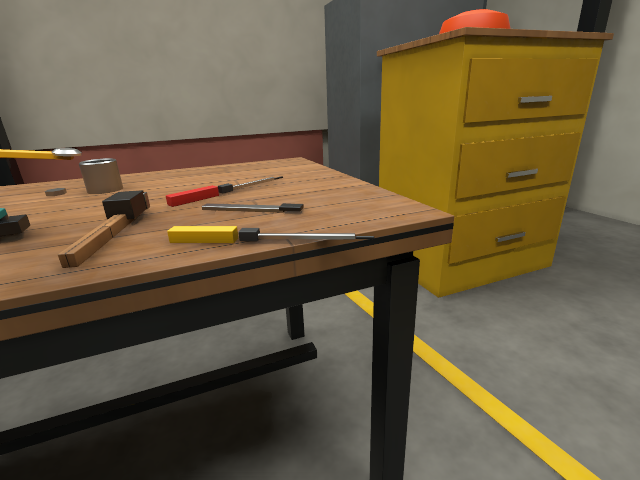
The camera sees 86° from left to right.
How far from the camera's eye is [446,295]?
2.062 meters

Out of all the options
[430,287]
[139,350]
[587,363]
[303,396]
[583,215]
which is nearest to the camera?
[303,396]

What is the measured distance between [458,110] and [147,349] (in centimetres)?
191.0

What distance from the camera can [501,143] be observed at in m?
1.808

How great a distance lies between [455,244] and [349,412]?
1088mm

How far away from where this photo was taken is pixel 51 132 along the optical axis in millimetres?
3094

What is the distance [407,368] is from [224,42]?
11.680 feet

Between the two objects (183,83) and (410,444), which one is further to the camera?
(183,83)

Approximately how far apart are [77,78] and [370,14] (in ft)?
8.401

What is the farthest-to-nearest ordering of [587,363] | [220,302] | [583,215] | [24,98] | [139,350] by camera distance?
[583,215] > [24,98] > [139,350] > [587,363] > [220,302]

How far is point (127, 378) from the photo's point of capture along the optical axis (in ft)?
5.019

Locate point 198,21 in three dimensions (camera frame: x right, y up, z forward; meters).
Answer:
(-1.133, 2.038, 3.227)

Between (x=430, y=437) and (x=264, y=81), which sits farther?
(x=264, y=81)

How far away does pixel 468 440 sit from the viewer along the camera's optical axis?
1193mm

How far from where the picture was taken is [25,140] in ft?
9.989

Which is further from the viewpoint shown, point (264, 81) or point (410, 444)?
point (264, 81)

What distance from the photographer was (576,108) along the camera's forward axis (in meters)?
1.928

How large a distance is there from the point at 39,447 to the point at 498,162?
234.6 centimetres

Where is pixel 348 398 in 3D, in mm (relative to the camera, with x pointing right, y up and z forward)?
(114, -633, 1381)

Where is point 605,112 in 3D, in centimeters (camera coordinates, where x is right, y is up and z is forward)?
(255.4, 114.0, 309.4)

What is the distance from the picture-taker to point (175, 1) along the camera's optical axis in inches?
122.57

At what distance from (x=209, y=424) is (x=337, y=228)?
1054mm

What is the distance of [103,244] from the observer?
2.024 ft
